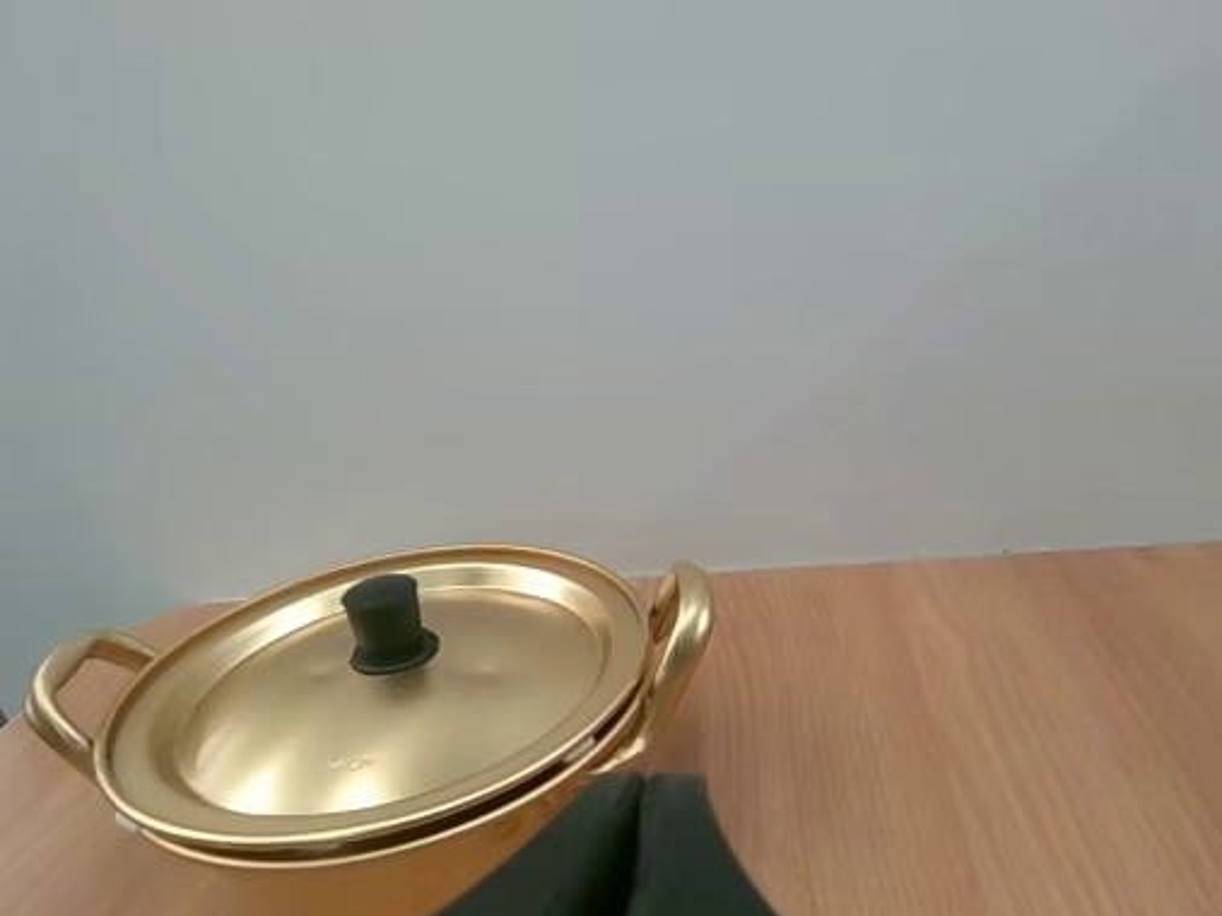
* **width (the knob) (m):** 0.020
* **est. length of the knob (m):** 0.032
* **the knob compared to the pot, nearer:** pot
